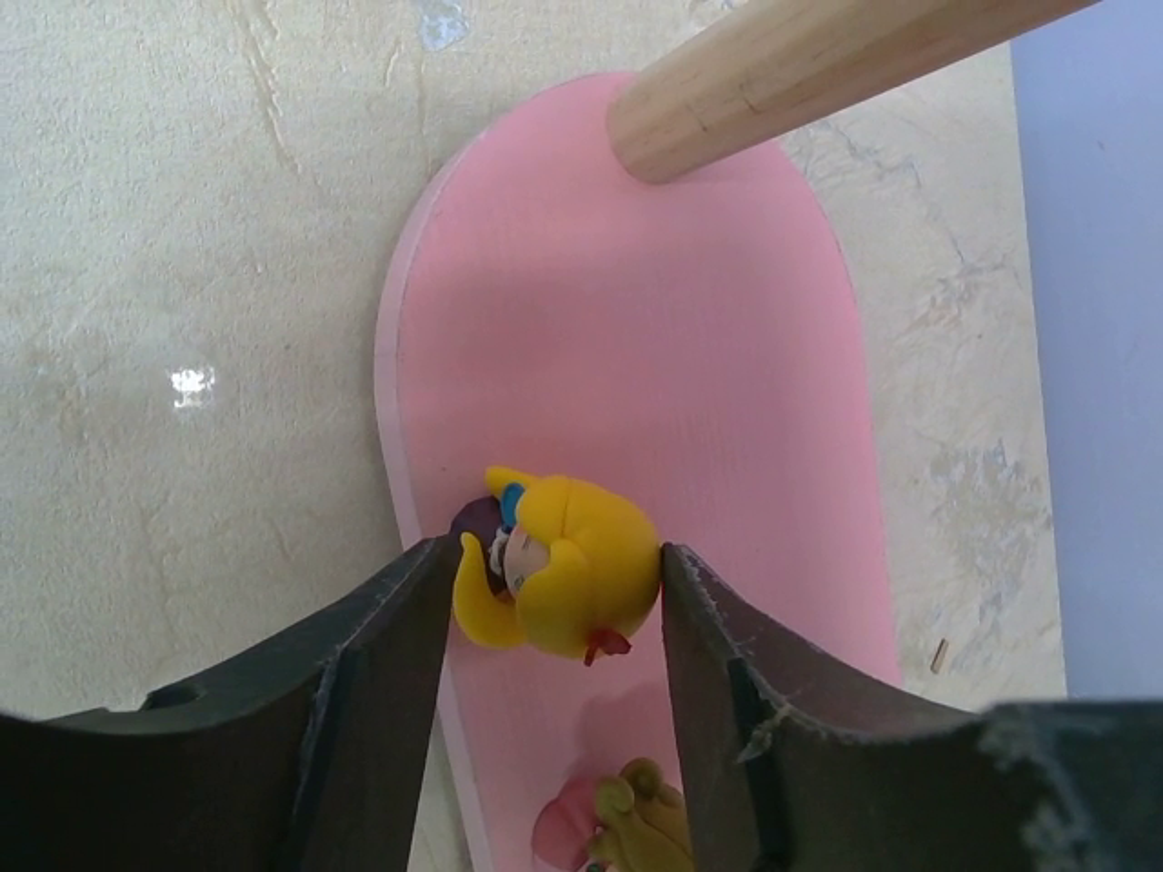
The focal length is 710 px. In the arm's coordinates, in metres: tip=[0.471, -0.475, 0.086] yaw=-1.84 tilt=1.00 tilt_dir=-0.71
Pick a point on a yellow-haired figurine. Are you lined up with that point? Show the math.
Yellow-haired figurine: pixel (564, 564)
Where the gripper would land if it went straight down: (554, 558)
Offset right in the picture ≈ -0.007 m
Offset up in the picture ≈ 0.001 m
Picture right, in the arm's axes = (cos(yaw), sin(yaw)) = (cos(-1.84), sin(-1.84)) = (-0.266, -0.964)
Picture up, in the arm's axes = (-sin(yaw), cos(yaw)) = (0.964, -0.266)
Move = offset right * picture right + offset up * picture up = -0.007 * (-0.266, -0.964) + 0.001 * (0.964, -0.266) = (0.003, 0.006) m
Goal = tip + move = (0.471, -0.475) + (0.003, 0.006) = (0.474, -0.469) m
Length of the move = sqrt(0.003^2 + 0.006^2) = 0.007 m
Lined up (within 0.02 m)? 0.007 < 0.02, so yes
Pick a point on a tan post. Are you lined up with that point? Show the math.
Tan post: pixel (800, 73)
Where the gripper would land if it went straight down: (554, 558)
Offset right in the picture ≈ 0.038 m
Offset up in the picture ≈ 0.101 m
Picture right, in the arm's axes = (cos(yaw), sin(yaw)) = (cos(-1.84), sin(-1.84)) = (-0.266, -0.964)
Picture up, in the arm's axes = (-sin(yaw), cos(yaw)) = (0.964, -0.266)
Move = offset right * picture right + offset up * picture up = 0.038 * (-0.266, -0.964) + 0.101 * (0.964, -0.266) = (0.087, -0.063) m
Goal = tip + move = (0.471, -0.475) + (0.087, -0.063) = (0.558, -0.538) m
Length of the move = sqrt(0.087^2 + (-0.063)^2) = 0.107 m
Lined up (within 0.02 m)? 0.107 >= 0.02, so no
